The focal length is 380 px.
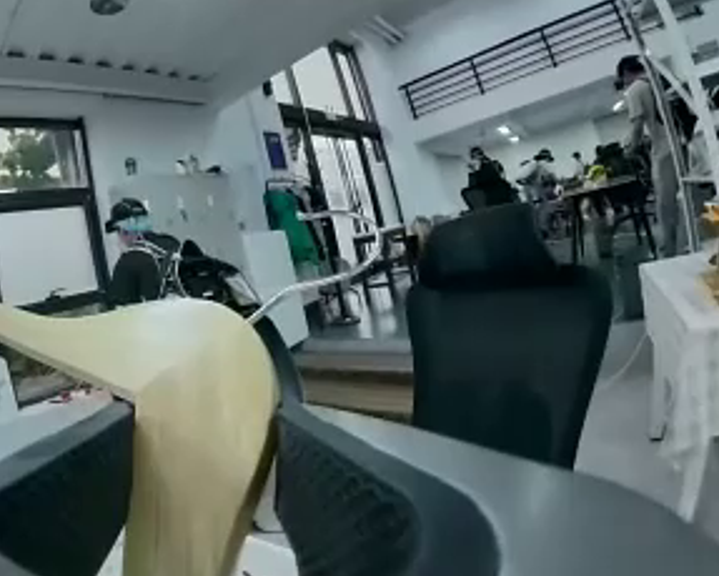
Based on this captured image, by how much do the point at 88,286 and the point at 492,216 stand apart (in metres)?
2.855

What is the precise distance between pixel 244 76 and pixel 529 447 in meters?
3.313

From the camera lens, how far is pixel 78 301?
2.398 meters

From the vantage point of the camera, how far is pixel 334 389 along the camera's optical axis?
275.5 cm

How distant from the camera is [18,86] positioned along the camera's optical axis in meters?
1.731

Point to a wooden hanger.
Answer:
[194, 384]

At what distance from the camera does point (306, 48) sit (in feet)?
8.662

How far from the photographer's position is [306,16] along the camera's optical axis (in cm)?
249.0

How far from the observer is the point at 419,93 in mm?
5711

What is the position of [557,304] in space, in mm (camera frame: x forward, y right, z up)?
(844, 420, -42)

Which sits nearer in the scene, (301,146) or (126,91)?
(126,91)

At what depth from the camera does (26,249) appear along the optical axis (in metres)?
2.032

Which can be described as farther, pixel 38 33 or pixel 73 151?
pixel 73 151

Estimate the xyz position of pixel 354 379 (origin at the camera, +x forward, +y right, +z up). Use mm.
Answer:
(2816, -20, -647)

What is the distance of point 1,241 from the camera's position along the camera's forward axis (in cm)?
185.9

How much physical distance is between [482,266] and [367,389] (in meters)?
1.886

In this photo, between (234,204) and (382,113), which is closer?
(234,204)

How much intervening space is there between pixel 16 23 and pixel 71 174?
1.289 meters
